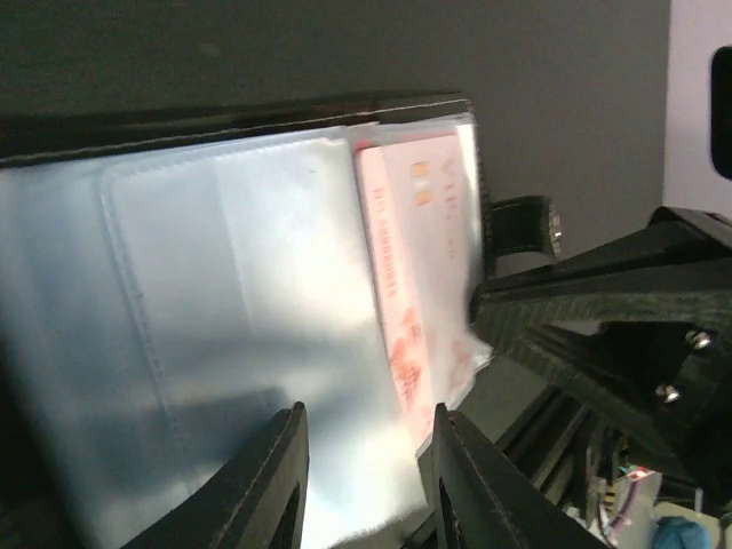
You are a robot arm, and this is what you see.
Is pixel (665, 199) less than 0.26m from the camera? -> No.
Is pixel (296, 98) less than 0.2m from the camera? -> Yes.
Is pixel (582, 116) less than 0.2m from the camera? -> No.
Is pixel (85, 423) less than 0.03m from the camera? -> No.
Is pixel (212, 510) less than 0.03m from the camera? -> No.
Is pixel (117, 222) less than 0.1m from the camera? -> Yes.
